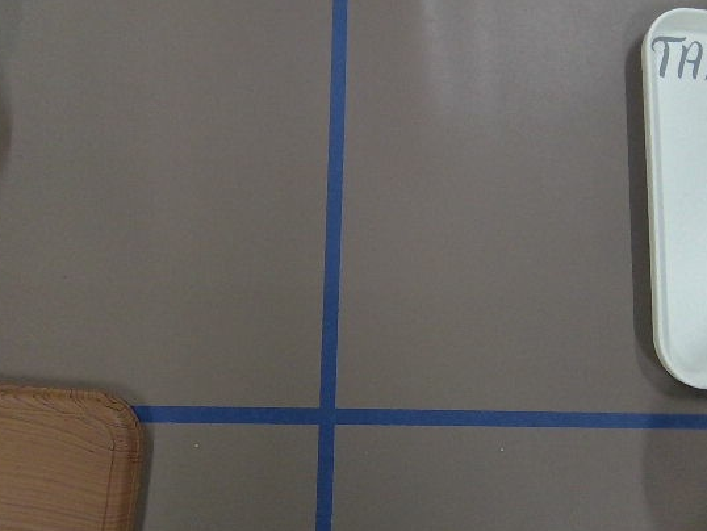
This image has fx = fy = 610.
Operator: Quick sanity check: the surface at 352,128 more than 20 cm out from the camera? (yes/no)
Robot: Yes.
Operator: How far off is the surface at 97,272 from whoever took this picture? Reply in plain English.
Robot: The surface at 97,272 sits about 37.9 cm away.
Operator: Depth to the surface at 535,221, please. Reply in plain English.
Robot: Roughly 41.3 cm from the viewpoint.
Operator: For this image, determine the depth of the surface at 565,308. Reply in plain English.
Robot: Around 40.6 cm.
